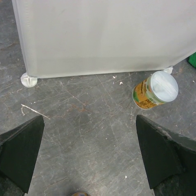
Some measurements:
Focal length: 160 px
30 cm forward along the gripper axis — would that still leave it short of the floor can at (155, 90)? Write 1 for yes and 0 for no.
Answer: 0
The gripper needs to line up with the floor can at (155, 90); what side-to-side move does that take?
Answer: right: 147 mm
